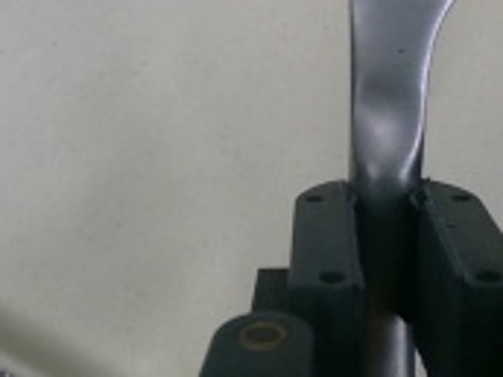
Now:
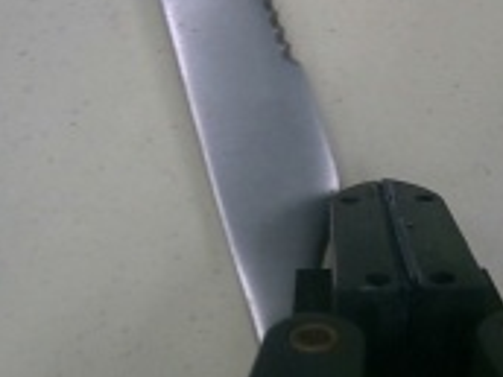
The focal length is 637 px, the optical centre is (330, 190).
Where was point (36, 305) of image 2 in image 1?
[223, 3]
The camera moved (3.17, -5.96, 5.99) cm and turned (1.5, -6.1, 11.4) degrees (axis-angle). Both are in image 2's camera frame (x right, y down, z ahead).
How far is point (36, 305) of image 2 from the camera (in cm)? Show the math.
Match in image 1: (223, 3)
Lens distortion: small
Without the rotation = (223, 3) rotated by (-1.5, 6.1, -11.4) degrees = (260, 41)
Shift in y = 41 - 305 = -264 px
Pixels from centre = 41 - 190 = -149 px
Depth = (focal length * move down - pixels from centre * move ahead) / shift = (637 * (-5.96) - (-149) * 5.99) / (-264) = (-3796.52 - (-892.51)) / (-264) = -2904.01 / (-264) = 11.0 cm
